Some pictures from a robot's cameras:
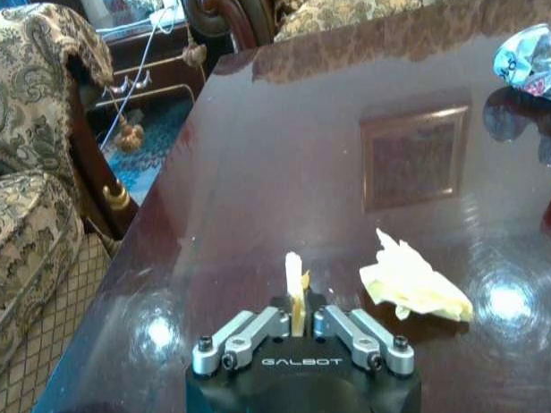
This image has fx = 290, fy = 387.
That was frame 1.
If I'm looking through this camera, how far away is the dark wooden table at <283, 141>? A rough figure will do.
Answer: 36 cm
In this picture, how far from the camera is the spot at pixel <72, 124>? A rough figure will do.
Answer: 70 cm
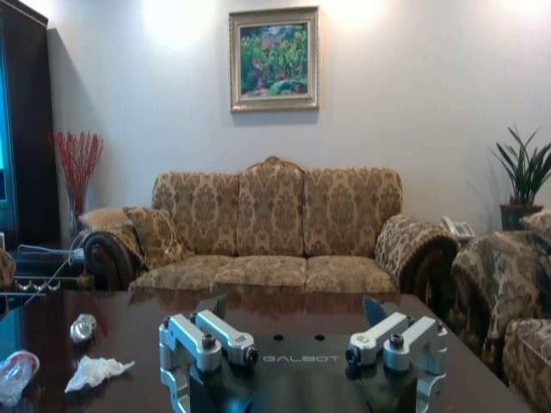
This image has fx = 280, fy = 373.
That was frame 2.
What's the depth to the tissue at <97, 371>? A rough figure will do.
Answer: 64 cm
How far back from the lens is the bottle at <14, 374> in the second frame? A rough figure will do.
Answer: 59 cm
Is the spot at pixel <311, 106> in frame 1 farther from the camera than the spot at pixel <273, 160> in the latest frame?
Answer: no
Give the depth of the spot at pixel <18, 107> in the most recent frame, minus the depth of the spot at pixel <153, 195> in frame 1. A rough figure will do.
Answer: 201 cm
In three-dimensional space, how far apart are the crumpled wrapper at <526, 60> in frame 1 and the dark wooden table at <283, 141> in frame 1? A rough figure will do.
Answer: 27 cm
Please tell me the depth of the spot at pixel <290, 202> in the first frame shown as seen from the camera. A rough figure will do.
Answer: 28 cm
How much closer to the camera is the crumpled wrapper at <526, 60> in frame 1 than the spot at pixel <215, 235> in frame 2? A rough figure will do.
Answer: 188 cm
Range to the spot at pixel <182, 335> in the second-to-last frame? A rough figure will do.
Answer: 21 cm
